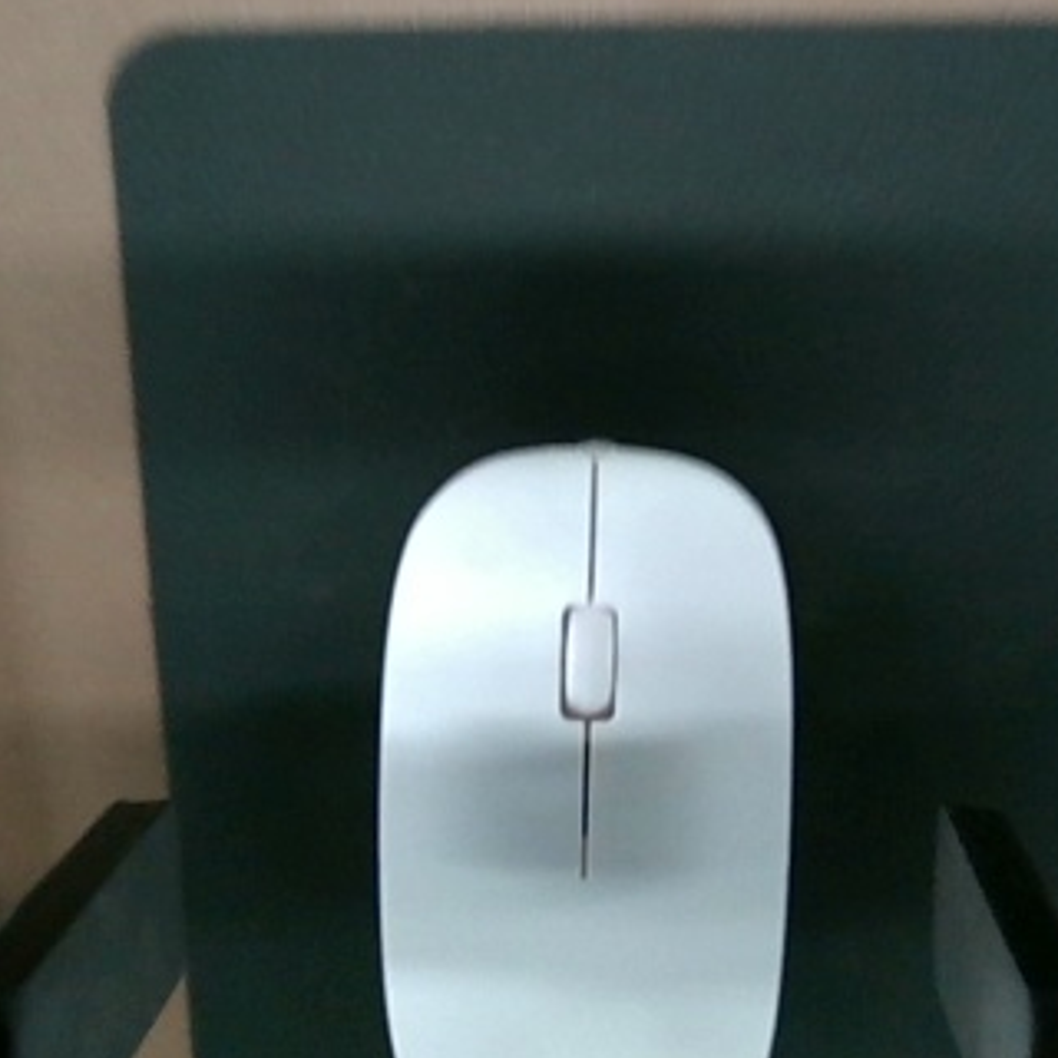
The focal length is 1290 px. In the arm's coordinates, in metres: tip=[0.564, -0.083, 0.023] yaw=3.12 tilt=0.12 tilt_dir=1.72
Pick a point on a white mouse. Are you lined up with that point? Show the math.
White mouse: pixel (590, 649)
Where the gripper would land: (568, 735)
Error right in the picture ≈ 0.004 m
Error up in the picture ≈ 0.013 m
Picture right, in the arm's axes = (cos(yaw), sin(yaw)) = (cos(3.12), sin(3.12)) = (-1.000, 0.022)
Picture up, in the arm's axes = (-sin(yaw), cos(yaw)) = (-0.022, -1.000)
Move = error right * picture right + error up * picture up = 0.004 * (-1.000, 0.022) + 0.013 * (-0.022, -1.000) = (-0.004, -0.013) m
Target = tip + move = (0.564, -0.083) + (-0.004, -0.013) = (0.560, -0.096) m
Distance to move = sqrt((-0.004)^2 + (-0.013)^2) = 0.014 m
Lined up (within 0.02 m)? 0.014 < 0.02, so yes
